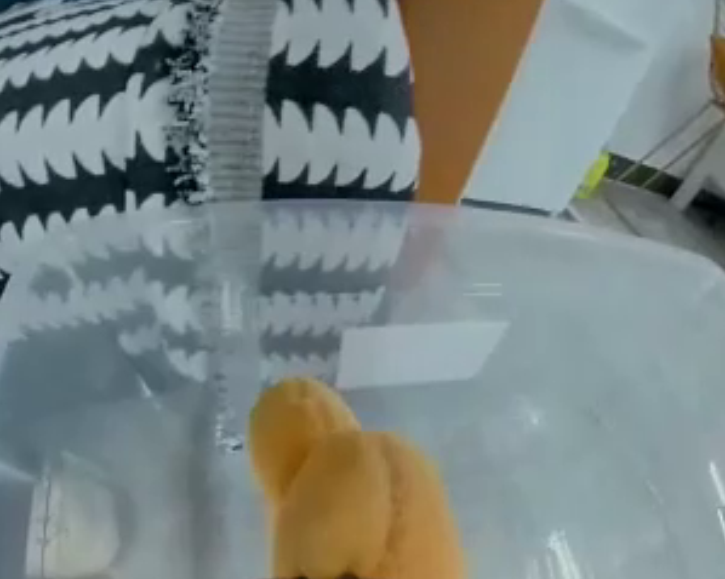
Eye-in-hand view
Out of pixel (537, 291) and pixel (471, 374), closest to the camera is pixel (537, 291).
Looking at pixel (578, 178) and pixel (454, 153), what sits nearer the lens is pixel (454, 153).
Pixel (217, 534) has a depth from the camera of 0.311 meters.
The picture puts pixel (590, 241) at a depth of 0.294 meters.
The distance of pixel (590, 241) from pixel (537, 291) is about 0.063 meters.
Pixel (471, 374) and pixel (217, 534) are 0.331 meters apart.
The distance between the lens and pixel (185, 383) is 0.318 meters.
